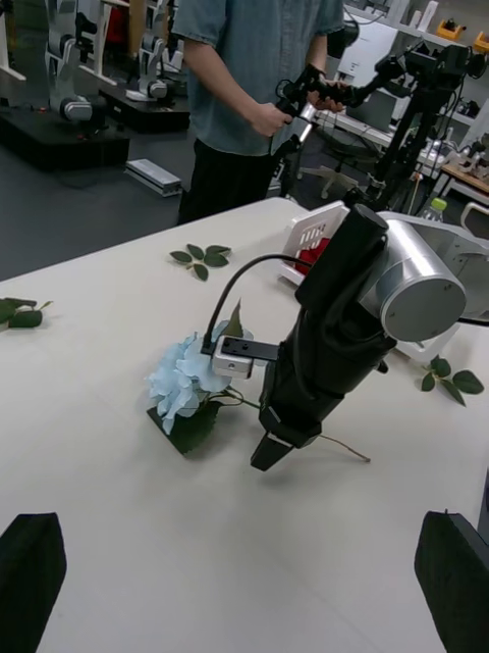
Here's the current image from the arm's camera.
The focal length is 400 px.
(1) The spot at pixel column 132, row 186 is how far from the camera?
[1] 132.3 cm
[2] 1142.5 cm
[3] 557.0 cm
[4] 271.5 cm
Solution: [4] 271.5 cm
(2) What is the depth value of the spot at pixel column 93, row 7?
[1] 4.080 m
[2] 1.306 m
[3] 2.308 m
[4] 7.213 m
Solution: [3] 2.308 m
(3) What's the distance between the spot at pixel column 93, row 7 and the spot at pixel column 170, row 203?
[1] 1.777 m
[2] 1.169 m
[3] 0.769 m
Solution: [2] 1.169 m
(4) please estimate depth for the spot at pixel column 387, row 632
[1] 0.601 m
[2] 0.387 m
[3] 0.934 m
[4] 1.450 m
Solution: [2] 0.387 m
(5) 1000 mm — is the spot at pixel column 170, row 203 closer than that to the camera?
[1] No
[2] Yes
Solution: [1] No
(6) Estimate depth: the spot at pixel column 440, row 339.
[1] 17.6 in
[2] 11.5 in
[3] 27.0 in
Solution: [3] 27.0 in
